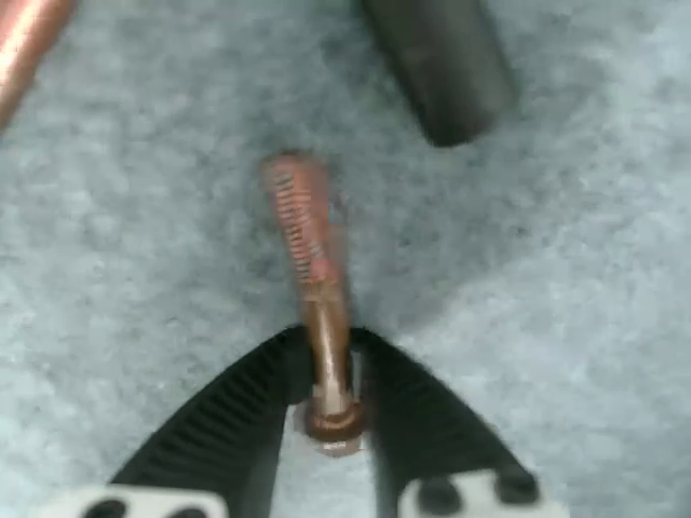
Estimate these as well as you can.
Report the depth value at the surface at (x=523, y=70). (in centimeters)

9.2

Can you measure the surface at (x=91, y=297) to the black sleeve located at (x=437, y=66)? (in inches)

3.7

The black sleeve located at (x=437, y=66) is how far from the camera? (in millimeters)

77

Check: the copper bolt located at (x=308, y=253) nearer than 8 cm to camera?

Nope

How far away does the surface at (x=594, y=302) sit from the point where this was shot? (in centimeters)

11.7

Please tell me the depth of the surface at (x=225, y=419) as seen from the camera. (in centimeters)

9.4

